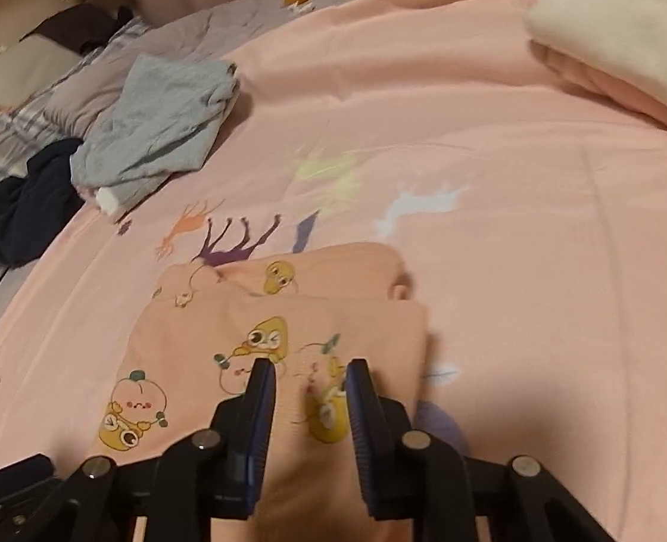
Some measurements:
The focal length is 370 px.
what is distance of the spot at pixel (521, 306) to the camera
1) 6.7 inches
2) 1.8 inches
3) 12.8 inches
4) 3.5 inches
1)

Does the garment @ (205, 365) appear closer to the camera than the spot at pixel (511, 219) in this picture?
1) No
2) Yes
2)

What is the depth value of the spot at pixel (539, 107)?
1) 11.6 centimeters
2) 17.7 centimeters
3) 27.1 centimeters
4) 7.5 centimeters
3)

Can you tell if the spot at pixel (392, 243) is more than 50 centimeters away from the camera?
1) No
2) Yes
1)

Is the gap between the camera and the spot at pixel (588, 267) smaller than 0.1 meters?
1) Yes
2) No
2)

